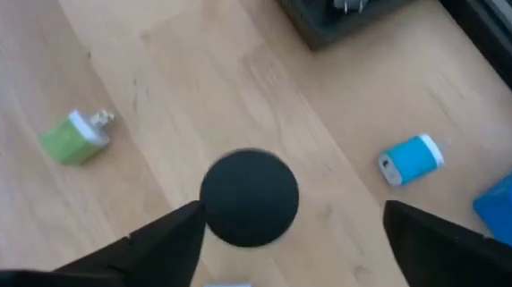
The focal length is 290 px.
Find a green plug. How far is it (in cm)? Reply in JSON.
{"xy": [75, 139], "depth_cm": 20.6}
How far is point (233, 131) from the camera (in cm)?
23.9
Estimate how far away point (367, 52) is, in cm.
25.4
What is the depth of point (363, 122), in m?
0.243
